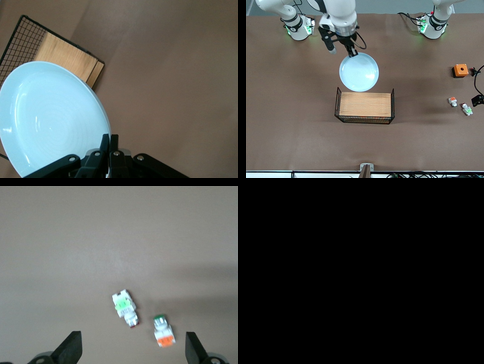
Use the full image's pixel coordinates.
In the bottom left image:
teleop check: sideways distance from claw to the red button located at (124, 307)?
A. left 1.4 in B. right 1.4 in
A. left 1.4 in

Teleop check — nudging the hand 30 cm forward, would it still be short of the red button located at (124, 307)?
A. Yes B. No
B. No

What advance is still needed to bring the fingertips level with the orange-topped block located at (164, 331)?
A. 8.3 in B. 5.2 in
A. 8.3 in

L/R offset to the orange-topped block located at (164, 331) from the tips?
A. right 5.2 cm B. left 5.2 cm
A. right 5.2 cm

